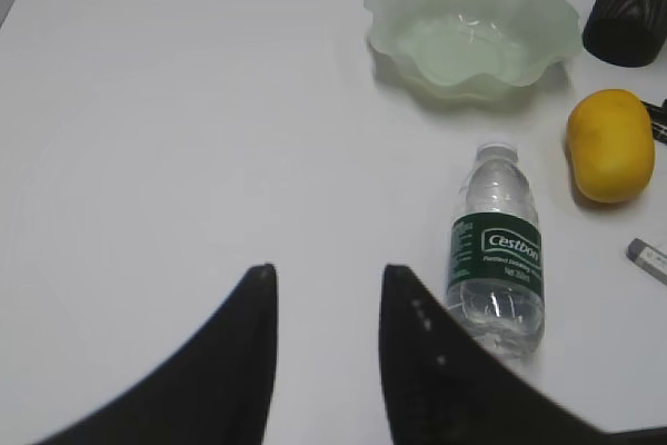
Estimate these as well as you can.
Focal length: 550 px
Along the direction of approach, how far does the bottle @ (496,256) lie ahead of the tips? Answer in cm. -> 20 centimetres
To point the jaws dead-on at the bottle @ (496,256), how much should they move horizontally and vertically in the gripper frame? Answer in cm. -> right by 11 centimetres and down by 11 centimetres
